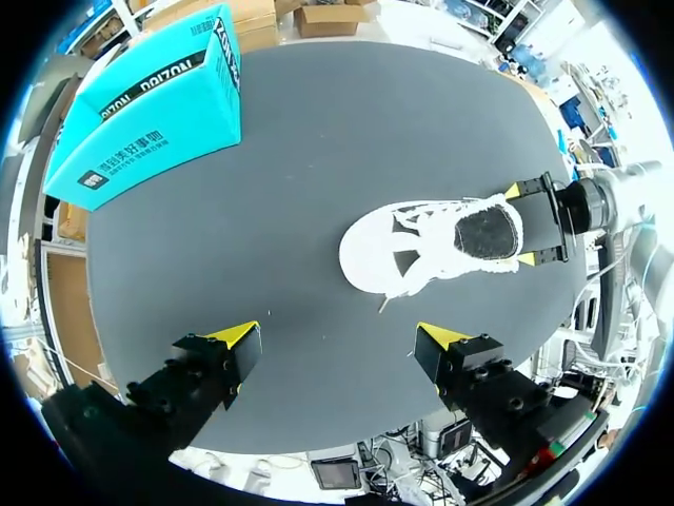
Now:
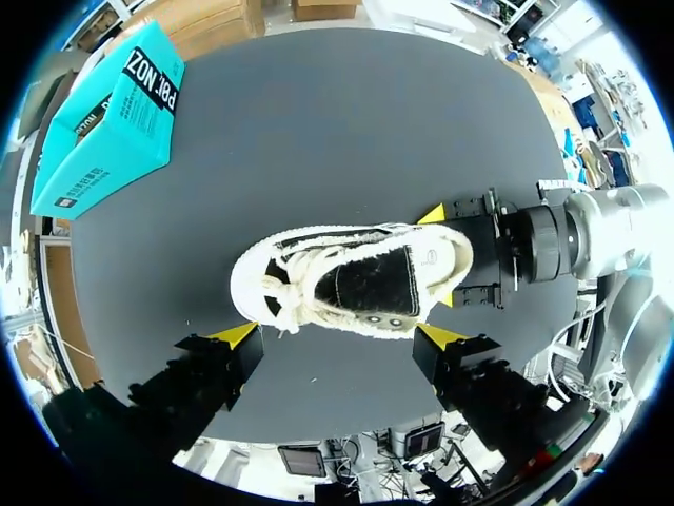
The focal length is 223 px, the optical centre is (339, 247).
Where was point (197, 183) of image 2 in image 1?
[281, 162]
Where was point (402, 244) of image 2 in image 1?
[495, 203]
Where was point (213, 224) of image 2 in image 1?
[305, 201]
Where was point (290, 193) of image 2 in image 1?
[381, 175]
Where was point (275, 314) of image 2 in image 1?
[403, 273]
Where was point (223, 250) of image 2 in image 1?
[319, 226]
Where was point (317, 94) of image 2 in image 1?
[385, 96]
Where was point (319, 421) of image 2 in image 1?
[409, 402]
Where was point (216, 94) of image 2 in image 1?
[286, 85]
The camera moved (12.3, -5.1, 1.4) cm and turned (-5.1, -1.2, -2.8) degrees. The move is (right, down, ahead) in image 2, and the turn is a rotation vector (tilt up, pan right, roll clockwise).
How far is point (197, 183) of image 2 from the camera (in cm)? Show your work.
Match in image 1: (281, 162)
Lens distortion: too large to triangulate
Depth ≈ 23.9 cm
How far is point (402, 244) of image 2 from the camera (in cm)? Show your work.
Match in image 1: (495, 203)
Lens distortion: too large to triangulate
Depth ≈ 16.4 cm
